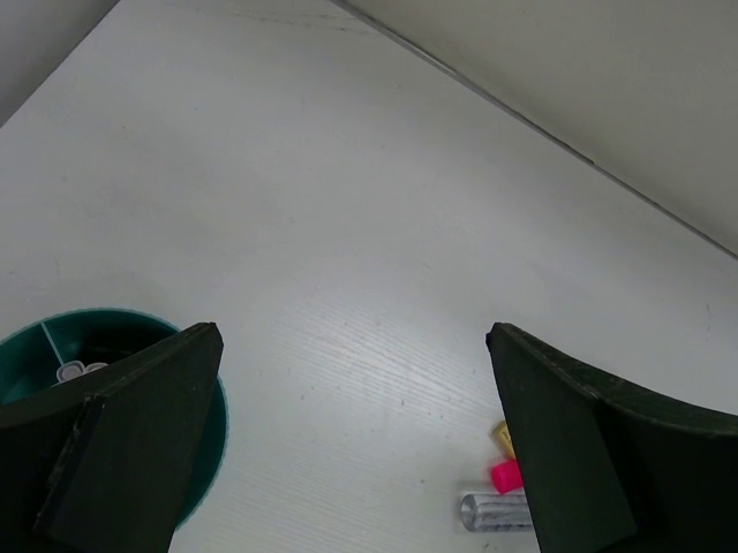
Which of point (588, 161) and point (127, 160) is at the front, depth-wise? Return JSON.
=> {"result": "point (127, 160)"}
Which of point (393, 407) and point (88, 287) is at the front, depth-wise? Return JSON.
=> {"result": "point (88, 287)"}
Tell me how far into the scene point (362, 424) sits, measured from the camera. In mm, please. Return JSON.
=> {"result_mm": 410}
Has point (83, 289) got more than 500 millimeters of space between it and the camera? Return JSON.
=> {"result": false}
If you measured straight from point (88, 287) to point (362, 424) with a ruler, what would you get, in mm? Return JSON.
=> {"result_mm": 259}
